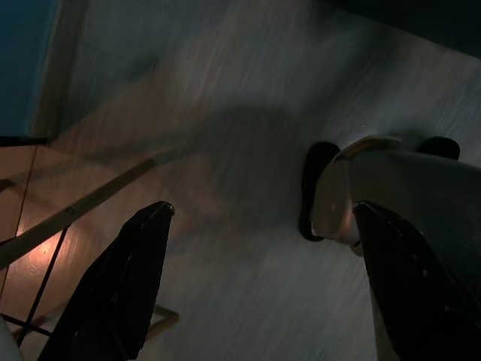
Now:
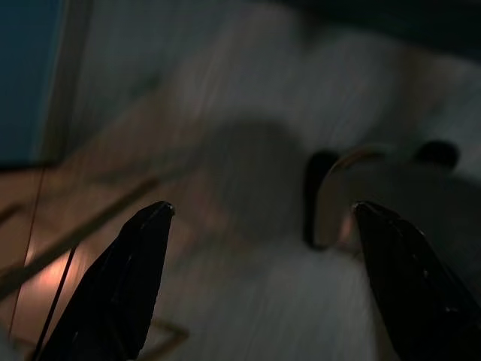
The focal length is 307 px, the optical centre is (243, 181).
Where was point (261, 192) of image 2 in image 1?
[259, 180]
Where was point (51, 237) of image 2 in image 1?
[43, 214]
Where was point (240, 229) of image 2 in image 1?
[236, 215]
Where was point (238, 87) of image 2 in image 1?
[241, 71]
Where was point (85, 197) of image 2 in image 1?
[79, 176]
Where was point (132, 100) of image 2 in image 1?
[131, 78]
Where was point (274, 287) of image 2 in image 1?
[267, 275]
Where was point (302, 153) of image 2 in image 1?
[303, 142]
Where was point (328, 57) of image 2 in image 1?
[335, 45]
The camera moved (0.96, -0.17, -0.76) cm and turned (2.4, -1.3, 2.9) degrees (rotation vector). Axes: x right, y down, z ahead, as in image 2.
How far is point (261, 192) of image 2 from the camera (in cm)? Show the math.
Same point in image 1: (259, 180)
Lens distortion: small
With the camera's turn undone = (259, 180) rotated by (-2.4, 1.3, -2.9) degrees = (266, 192)
Shift in x = 266 - 261 = 5 px, too small to triangulate
Depth ≈ 60.9 cm
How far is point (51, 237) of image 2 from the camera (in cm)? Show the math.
Same point in image 1: (43, 214)
Lens distortion: small
With the camera's turn undone = (43, 214) rotated by (-2.4, 1.3, -2.9) degrees = (54, 236)
Shift in x = 54 - 51 = 3 px, too small to triangulate
Depth ≈ 66.7 cm
